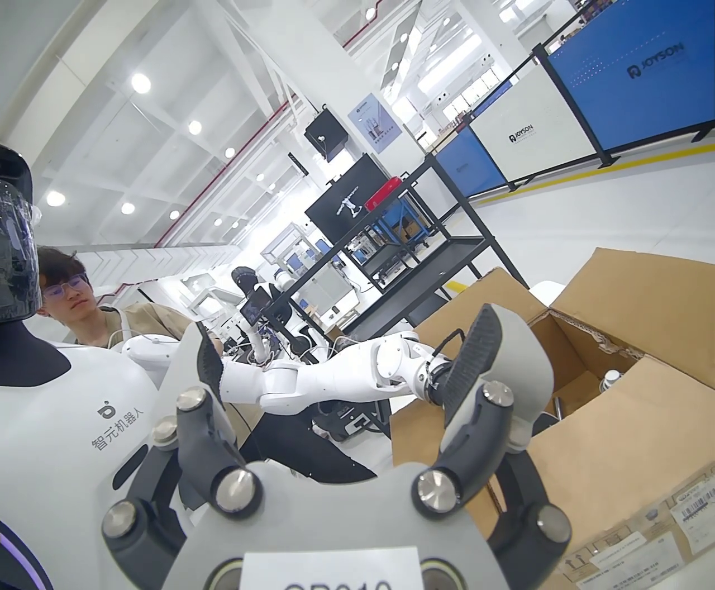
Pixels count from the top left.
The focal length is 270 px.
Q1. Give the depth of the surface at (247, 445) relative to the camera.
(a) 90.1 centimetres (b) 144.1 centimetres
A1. a

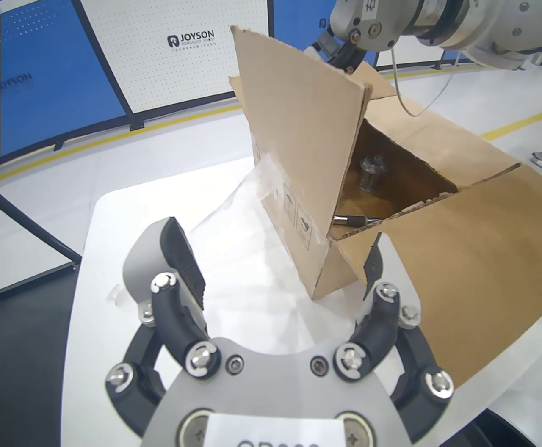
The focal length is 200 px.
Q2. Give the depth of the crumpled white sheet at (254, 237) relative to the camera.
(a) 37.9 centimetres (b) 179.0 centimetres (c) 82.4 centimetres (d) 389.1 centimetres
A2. a

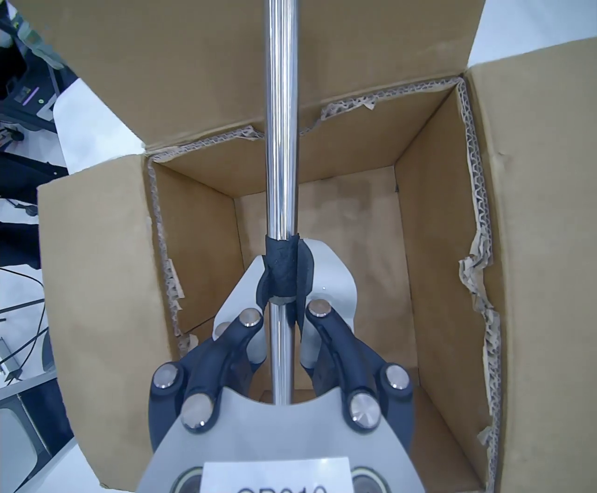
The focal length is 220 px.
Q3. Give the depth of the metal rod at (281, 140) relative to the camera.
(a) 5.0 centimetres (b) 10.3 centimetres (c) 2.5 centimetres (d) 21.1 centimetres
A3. b

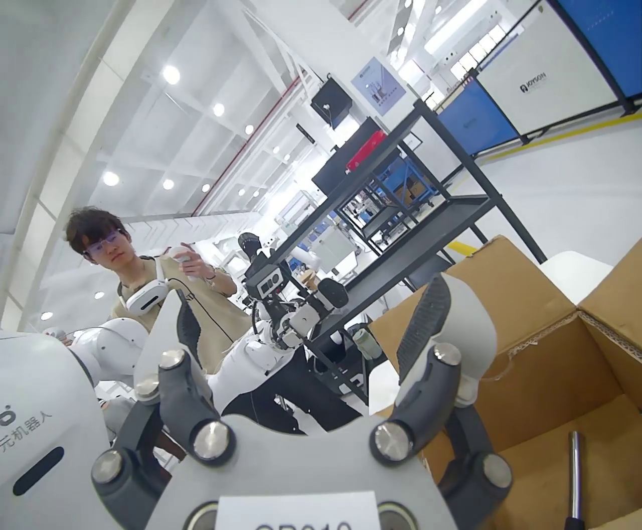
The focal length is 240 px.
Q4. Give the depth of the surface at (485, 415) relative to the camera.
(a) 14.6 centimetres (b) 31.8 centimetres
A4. b

